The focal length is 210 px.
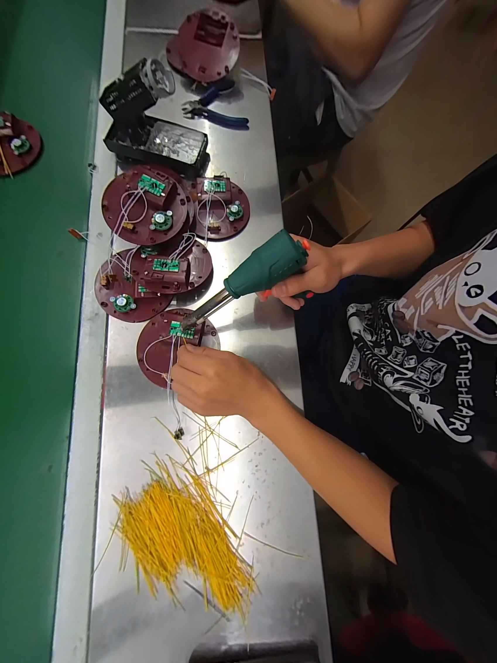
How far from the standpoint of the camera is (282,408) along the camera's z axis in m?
0.270

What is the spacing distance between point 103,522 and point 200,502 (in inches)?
4.95

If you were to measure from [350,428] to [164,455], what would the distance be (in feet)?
1.042

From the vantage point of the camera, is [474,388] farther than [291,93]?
No

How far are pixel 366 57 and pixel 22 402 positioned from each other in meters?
1.480

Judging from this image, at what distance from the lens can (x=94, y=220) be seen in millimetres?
356

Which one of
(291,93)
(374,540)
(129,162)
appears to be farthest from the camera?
(291,93)

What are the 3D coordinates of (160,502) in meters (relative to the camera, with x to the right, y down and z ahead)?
(-0.118, 0.229, 0.280)

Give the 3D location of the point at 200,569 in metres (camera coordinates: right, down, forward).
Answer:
(-0.062, 0.303, 0.266)

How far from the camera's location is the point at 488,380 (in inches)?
7.11

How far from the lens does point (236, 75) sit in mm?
442

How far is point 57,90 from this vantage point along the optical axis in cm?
107.2

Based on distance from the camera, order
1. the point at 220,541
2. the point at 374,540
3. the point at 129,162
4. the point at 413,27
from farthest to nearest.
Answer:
the point at 413,27 → the point at 129,162 → the point at 220,541 → the point at 374,540

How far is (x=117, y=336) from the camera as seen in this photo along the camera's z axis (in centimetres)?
32.4

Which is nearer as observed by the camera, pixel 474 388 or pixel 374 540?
pixel 474 388

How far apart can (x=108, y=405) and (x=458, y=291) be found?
0.451m

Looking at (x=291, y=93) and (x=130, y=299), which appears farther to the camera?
(x=291, y=93)

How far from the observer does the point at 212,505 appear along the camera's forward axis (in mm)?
288

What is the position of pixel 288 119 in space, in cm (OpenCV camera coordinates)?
(13.6, -71.6, 70.7)

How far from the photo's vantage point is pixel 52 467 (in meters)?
0.783

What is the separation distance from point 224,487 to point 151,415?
146 millimetres

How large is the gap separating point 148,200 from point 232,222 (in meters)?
0.133

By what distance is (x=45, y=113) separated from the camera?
112.8 centimetres
